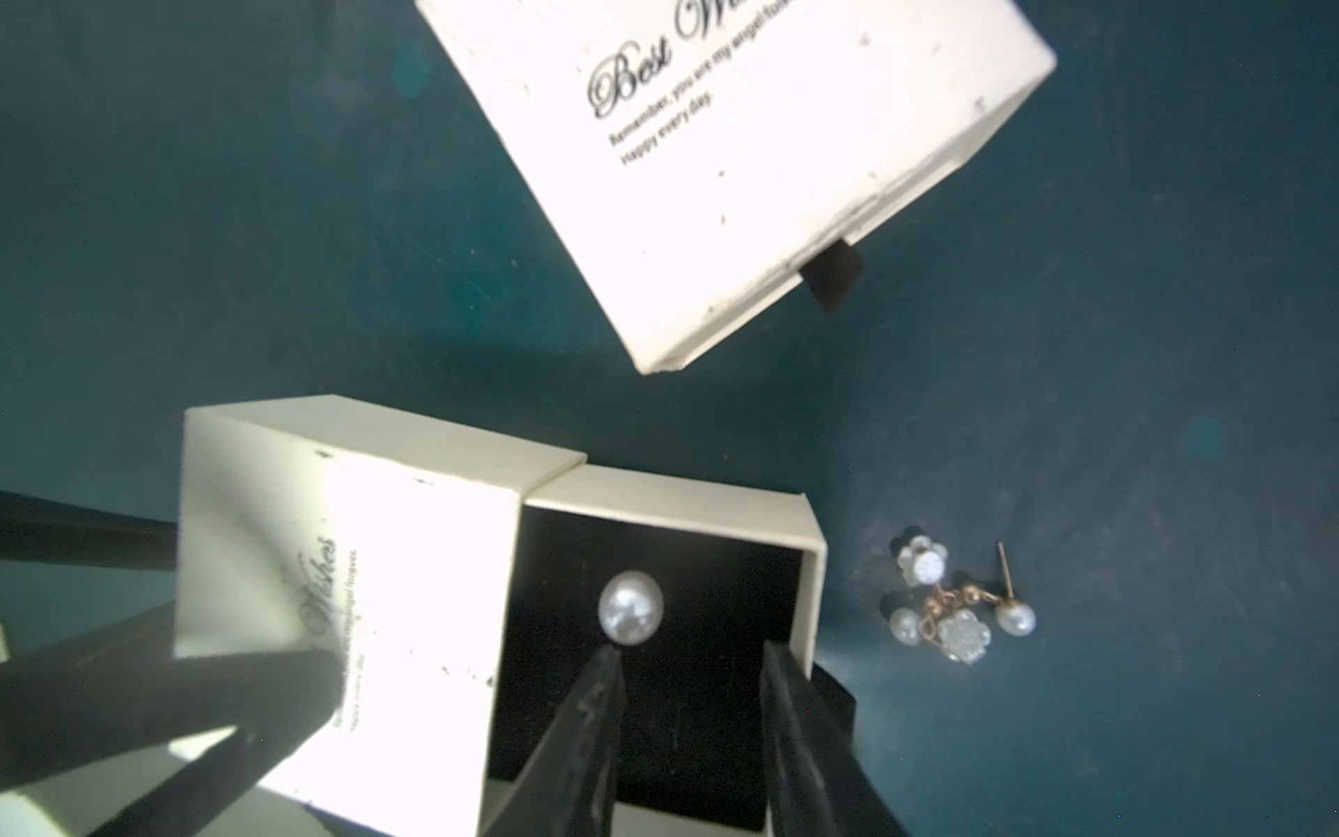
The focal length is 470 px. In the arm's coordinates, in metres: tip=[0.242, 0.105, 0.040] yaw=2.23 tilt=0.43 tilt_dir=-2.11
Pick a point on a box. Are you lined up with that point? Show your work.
Box: at (718, 134)
Spot straight below the gripper: (695, 604)
Gap right in the image ~ 0.009 m
Gap up in the image ~ 0.096 m
Image right, in the arm's axes = (cos(yaw), sin(yaw)) = (cos(2.23), sin(2.23)) = (-0.612, 0.790)
Image up, in the arm's axes = (-sin(yaw), cos(yaw)) = (-0.790, -0.612)
Move = gap right * image right + gap up * image up = 0.009 * (-0.612, 0.790) + 0.096 * (-0.790, -0.612) = (-0.081, -0.052) m
Target = tip + move = (0.242, 0.105) + (-0.081, -0.052) = (0.161, 0.053) m
Length of the move = sqrt((-0.081)**2 + (-0.052)**2) = 0.096 m
Lined up (within 0.02 m)? 0.096 >= 0.02, so no
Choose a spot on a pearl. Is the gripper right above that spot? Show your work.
Pearl: at (1015, 614)
Spot straight below the gripper: (695, 604)
Gap right in the image ~ 0.077 m
Gap up in the image ~ 0.005 m, ignoring height (the point only appears below the landing spot because of the viewpoint)
Image right, in the arm's axes = (cos(yaw), sin(yaw)) = (cos(2.23), sin(2.23)) = (-0.612, 0.790)
Image up, in the arm's axes = (-sin(yaw), cos(yaw)) = (-0.790, -0.612)
Move = gap right * image right + gap up * image up = 0.077 * (-0.612, 0.790) + 0.005 * (-0.790, -0.612) = (-0.051, 0.058) m
Target = tip + move = (0.242, 0.105) + (-0.051, 0.058) = (0.191, 0.163) m
Length of the move = sqrt((-0.051)**2 + 0.058**2) = 0.077 m
Lined up (within 0.02 m)? 0.077 >= 0.02, so no
